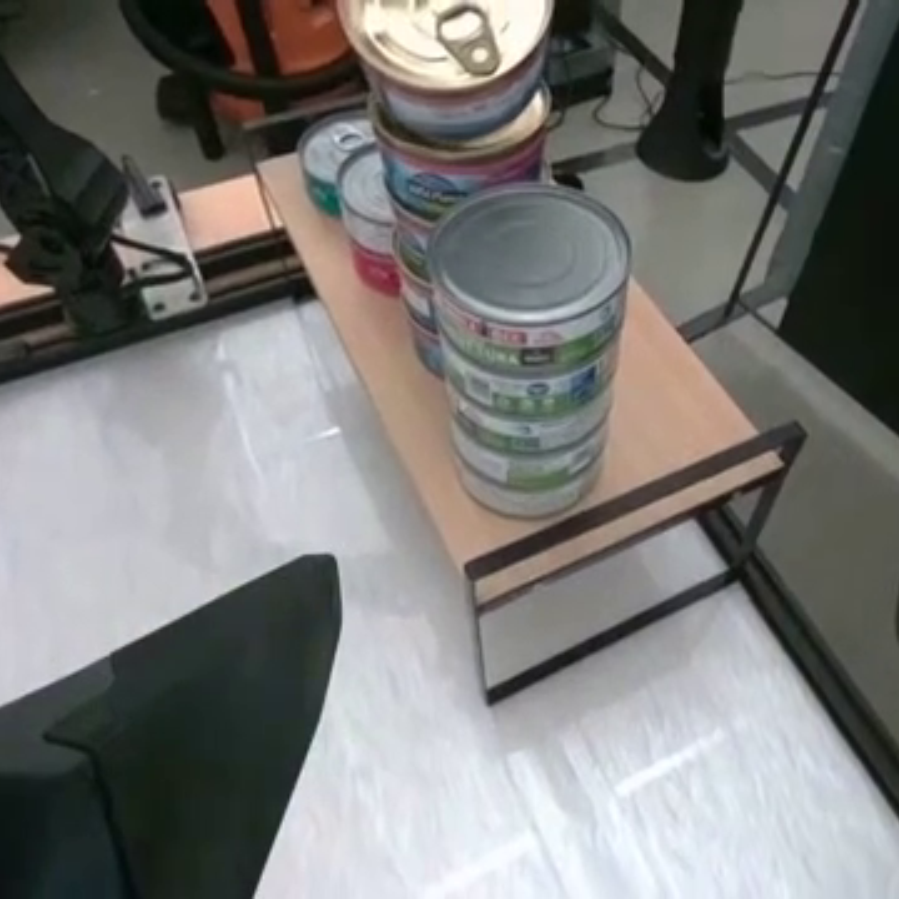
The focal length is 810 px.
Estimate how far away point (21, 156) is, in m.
0.55
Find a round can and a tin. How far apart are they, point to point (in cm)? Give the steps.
Round can: pixel (530, 248), depth ≈ 33.7 cm
Tin: pixel (435, 171), depth ≈ 37.0 cm
Difference in the image plane ≈ 6.2 cm
Depth difference = 37.0 - 33.7 = 3.3 cm
Straight-line distance = √(difference in the image plane² + depth difference²) = √(6.2² + 3.3²) = 7.0 cm
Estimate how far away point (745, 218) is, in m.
2.15
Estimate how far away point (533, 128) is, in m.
0.38
